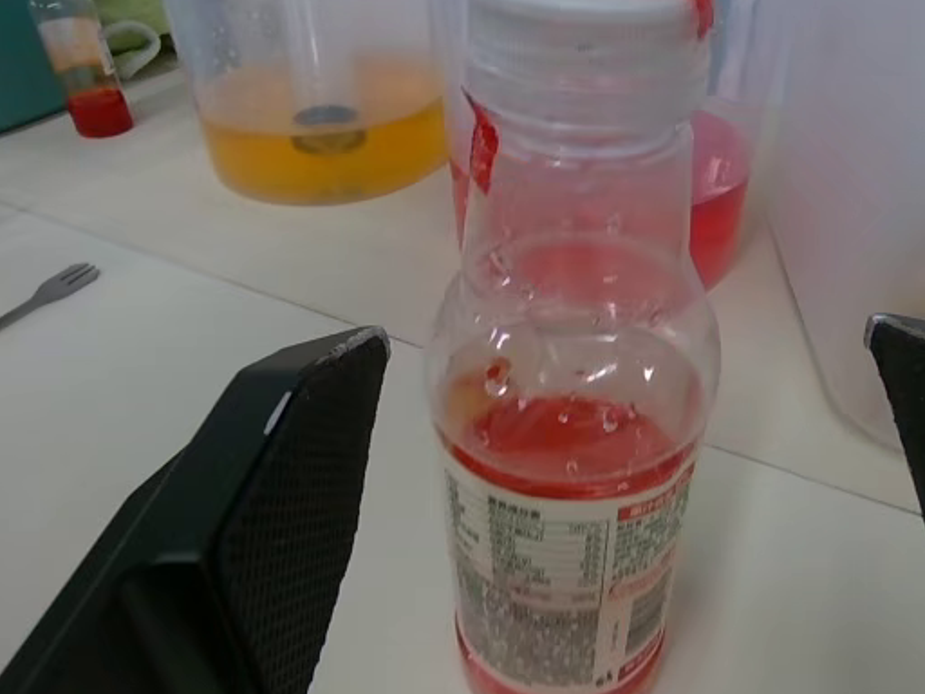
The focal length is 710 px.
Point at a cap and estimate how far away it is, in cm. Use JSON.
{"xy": [573, 40], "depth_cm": 8.6}
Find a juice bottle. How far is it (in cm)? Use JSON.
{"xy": [573, 351], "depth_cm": 12.8}
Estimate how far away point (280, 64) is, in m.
0.408
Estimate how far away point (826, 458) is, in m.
0.283
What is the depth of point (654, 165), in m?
0.110
